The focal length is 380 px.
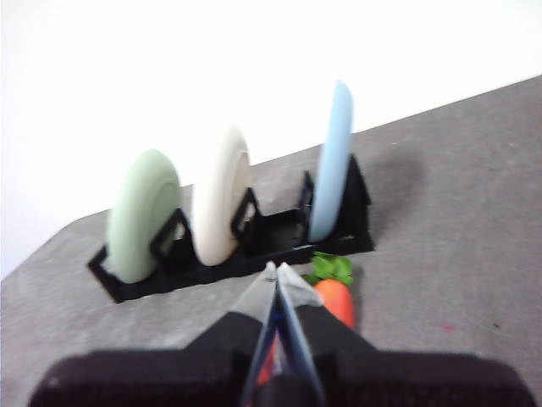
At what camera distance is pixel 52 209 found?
1044 millimetres

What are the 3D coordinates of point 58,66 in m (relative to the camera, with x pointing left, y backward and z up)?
(0.479, -0.836, 0.296)

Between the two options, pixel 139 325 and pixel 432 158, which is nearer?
pixel 139 325

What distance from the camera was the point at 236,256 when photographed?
0.51 meters

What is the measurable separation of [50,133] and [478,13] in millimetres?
942

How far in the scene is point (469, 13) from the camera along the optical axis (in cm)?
65.5

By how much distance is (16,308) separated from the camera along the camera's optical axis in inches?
28.01

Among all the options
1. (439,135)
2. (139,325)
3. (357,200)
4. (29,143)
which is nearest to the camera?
(357,200)

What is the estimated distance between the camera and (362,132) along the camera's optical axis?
2.588ft

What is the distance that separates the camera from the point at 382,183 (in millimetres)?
576

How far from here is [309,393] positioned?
0.07 m

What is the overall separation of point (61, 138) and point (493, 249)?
0.94 m

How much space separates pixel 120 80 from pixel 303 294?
0.85m

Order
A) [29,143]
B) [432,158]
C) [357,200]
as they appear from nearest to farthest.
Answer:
[357,200]
[432,158]
[29,143]

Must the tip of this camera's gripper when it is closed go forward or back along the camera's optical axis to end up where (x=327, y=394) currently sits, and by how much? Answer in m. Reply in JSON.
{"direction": "back", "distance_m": 0.068}

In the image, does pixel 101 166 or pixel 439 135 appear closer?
pixel 439 135

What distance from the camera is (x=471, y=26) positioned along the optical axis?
66.4cm

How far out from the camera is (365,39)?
2.311 feet

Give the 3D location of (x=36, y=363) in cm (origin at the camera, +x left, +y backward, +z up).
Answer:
(33.3, -52.9, -22.3)

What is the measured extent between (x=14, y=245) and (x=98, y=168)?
0.41 m

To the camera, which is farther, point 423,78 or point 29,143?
point 29,143

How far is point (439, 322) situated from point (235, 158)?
0.942 ft

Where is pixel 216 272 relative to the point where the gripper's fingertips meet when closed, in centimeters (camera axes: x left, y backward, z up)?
(8.4, -38.7, -7.0)

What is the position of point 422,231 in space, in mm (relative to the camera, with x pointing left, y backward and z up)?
(-168, -446, -35)

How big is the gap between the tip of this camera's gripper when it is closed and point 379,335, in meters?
0.25

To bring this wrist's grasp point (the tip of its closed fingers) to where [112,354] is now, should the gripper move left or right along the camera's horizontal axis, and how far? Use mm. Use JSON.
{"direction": "left", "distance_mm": 25}

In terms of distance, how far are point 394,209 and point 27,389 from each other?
1.724 ft
